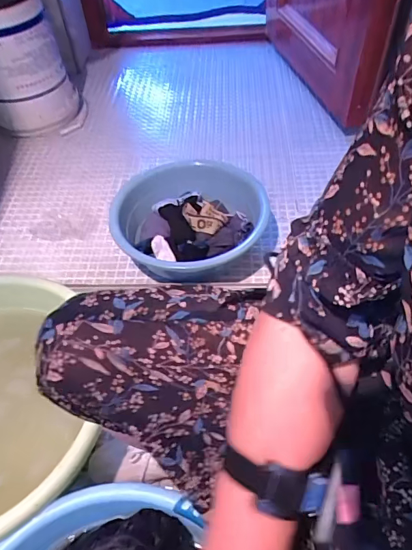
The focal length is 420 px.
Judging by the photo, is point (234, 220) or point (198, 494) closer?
point (198, 494)

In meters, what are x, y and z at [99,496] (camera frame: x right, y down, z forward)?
(-0.140, 0.289, 0.545)

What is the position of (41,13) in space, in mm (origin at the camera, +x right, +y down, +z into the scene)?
(-463, -734, 1172)

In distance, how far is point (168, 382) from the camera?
0.349 meters

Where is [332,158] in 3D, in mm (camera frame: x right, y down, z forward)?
(369, -339, 1214)

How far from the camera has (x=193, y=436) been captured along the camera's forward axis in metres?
0.373

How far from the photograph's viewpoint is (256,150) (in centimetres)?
125.8

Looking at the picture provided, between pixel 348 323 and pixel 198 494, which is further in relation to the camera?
pixel 198 494

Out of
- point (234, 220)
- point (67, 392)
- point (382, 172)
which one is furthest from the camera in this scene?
point (234, 220)

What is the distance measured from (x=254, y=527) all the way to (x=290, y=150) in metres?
1.080

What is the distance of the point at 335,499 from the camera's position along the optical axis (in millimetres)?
308

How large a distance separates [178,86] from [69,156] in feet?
1.745

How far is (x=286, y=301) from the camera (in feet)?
1.020

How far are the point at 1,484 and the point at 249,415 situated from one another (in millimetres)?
484

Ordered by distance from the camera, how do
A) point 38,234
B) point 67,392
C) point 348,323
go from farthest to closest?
point 38,234 → point 67,392 → point 348,323

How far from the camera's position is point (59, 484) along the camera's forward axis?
548mm

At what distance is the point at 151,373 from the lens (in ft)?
1.132

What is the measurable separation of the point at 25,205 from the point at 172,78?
77.8cm

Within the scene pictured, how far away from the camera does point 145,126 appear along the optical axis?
1391mm

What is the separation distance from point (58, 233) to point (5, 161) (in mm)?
367

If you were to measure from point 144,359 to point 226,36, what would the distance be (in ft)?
5.133

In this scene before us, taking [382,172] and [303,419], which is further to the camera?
[303,419]

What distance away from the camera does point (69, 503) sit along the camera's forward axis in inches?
21.18
